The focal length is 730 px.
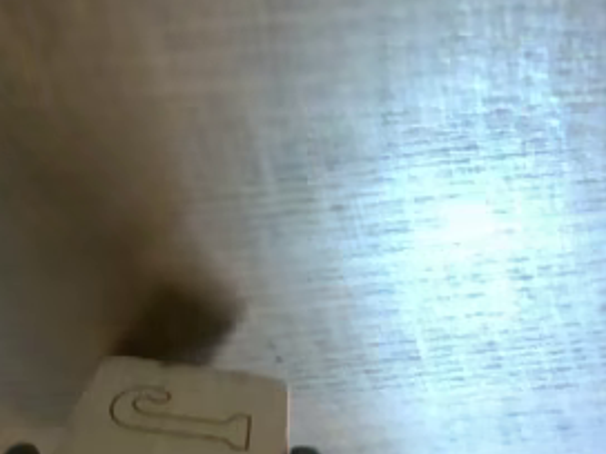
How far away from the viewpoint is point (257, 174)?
101 mm

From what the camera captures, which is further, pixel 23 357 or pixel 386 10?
pixel 23 357

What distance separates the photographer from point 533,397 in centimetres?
14.8

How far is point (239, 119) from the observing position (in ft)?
0.311

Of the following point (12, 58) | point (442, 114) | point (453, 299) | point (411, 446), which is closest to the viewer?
point (12, 58)

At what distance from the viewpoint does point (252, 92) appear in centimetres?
9.3

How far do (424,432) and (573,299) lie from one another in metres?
0.038

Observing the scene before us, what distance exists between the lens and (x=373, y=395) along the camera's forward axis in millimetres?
137

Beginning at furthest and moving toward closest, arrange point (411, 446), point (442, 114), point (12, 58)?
1. point (411, 446)
2. point (442, 114)
3. point (12, 58)

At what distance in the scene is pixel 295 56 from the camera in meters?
0.091

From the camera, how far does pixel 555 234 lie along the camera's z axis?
0.399 ft

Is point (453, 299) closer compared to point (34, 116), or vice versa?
point (34, 116)

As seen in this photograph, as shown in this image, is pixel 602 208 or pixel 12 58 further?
pixel 602 208

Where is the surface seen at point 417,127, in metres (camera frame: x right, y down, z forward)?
(0.015, -0.013, 0.102)

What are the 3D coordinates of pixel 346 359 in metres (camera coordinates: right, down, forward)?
(0.007, 0.023, 0.129)

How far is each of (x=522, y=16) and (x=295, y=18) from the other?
2.9 cm

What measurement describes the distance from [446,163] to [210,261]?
1.43 inches

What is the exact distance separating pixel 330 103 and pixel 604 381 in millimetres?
88

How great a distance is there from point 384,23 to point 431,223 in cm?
3.4

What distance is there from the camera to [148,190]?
0.320ft

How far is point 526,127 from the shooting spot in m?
0.107

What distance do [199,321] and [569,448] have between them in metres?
0.090

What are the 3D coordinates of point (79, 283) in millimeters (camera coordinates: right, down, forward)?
(-33, 9, 104)
